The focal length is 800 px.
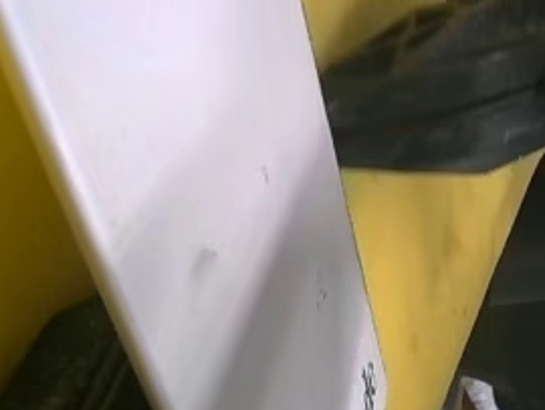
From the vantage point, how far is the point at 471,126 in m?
0.126

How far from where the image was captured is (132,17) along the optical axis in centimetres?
6.3

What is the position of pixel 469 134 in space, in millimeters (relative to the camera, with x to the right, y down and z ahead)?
(32, -12, 127)

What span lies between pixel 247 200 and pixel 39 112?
29mm

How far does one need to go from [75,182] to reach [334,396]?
0.058 m

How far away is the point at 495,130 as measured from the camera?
0.130 metres

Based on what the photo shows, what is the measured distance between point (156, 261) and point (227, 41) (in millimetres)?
26

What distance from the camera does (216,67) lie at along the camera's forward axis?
0.250ft

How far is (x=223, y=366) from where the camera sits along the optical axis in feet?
0.231

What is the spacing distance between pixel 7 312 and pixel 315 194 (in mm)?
41

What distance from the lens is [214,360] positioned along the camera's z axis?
7.0 cm

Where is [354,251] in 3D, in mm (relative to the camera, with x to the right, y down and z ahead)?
(12, 7, 119)

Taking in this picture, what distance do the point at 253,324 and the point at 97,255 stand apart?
0.076 ft

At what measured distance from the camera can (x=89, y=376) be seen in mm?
69

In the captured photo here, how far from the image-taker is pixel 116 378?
0.068 m

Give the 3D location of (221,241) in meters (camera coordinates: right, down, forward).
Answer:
(-0.004, 0.003, 0.072)

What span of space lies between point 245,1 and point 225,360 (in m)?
0.037

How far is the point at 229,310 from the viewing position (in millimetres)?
73
